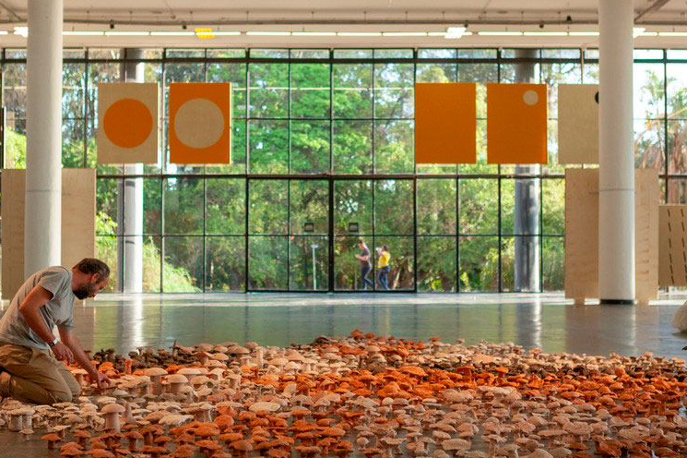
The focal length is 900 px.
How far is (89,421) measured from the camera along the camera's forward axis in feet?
15.2

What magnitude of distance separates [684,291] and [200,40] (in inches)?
601

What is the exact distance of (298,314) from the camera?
1416cm

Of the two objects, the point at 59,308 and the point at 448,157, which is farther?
the point at 448,157

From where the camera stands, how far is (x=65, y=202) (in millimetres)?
19521

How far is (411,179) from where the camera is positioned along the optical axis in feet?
80.5

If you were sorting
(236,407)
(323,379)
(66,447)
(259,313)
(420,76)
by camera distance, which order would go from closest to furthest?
(66,447) → (236,407) → (323,379) → (259,313) → (420,76)

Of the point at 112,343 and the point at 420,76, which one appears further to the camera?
the point at 420,76

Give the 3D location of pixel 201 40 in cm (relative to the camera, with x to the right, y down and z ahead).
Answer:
(-360, -478, 2274)

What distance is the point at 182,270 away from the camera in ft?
79.7

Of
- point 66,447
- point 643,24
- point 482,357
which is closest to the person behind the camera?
point 66,447

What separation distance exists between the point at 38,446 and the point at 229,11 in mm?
17662

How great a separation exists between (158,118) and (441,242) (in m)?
8.24

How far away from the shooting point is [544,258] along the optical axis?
80.2 ft

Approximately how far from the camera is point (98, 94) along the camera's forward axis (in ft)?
72.3

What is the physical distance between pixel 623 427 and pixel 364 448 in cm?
134

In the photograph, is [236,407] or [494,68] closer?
[236,407]

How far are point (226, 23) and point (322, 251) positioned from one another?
6.76 m

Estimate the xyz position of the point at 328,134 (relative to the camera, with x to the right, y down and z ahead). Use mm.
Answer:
(-405, -2583, 24550)

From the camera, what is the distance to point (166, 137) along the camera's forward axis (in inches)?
960

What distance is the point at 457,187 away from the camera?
24519 millimetres

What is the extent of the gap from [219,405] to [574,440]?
75.8 inches

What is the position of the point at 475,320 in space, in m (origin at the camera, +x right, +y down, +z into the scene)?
(1.87, 1.30, 12.77)
